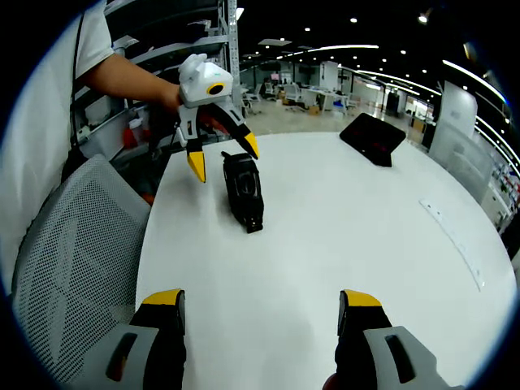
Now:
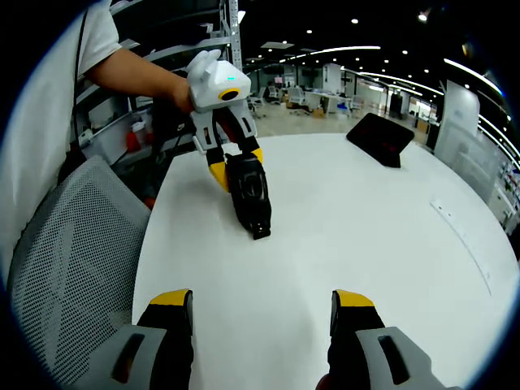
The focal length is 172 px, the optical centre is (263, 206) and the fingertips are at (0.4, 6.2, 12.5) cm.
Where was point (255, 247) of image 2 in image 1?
[249, 242]
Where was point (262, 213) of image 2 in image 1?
[255, 209]
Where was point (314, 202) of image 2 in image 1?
[305, 200]
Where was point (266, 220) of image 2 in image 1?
[258, 215]
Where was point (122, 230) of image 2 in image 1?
[123, 225]
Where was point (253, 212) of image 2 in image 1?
[247, 208]
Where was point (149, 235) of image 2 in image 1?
[150, 231]
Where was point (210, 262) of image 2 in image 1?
[207, 257]
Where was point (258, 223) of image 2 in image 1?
[252, 218]
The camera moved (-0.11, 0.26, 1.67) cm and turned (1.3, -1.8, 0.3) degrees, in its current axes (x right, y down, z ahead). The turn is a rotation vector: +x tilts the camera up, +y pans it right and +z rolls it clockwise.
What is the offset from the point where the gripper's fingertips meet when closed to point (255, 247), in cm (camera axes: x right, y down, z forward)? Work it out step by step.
Same point in image 1: (249, 242)
Lens distortion: small
Corrected for the turn = (249, 242) rotated by (-1.3, 1.8, -0.3) degrees = (255, 246)
Disparity in y = 246 − 247 = -1 px, too small to triangulate
Estimated depth ≈ 21.4 cm
Right of the camera = (x − centre x) × depth ÷ focal length = (255 − 263) × 21.4 ÷ 172 = -1.0 cm
Down from the camera = (y − centre y) × depth ÷ focal length = (247 − 206) × 21.4 ÷ 172 = 5.1 cm
Offset = (right, down, depth) − fingertips = (-1.0, 5.1, 21.4) − (0.4, 6.2, 12.5) = (-1.4, -1.1, 8.9) cm
Between the fingers? no
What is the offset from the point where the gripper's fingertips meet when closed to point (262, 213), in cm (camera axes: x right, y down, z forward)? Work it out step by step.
Same point in image 1: (255, 209)
Lens distortion: small
Corrected for the turn = (255, 209) rotated by (-1.3, 1.8, -0.3) degrees = (260, 213)
Disparity in x = 260 − 262 = -2 px, too small to triangulate
Estimated depth ≈ 21.6 cm
Right of the camera = (x − centre x) × depth ÷ focal length = (262 − 263) × 21.6 ÷ 172 = -0.1 cm
Down from the camera = (y − centre y) × depth ÷ focal length = (213 − 206) × 21.6 ÷ 172 = 0.9 cm
Offset = (right, down, depth) − fingertips = (-0.1, 0.9, 21.6) − (0.4, 6.2, 12.5) = (-0.5, -5.3, 9.1) cm
Between the fingers? no
